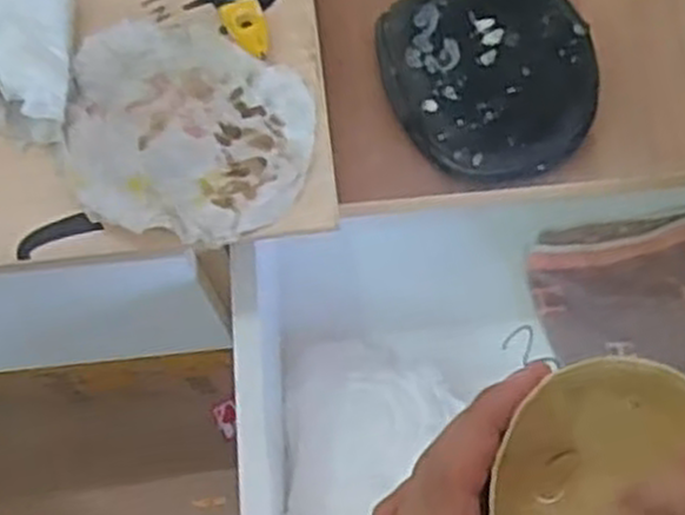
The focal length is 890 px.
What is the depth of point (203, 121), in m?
0.599
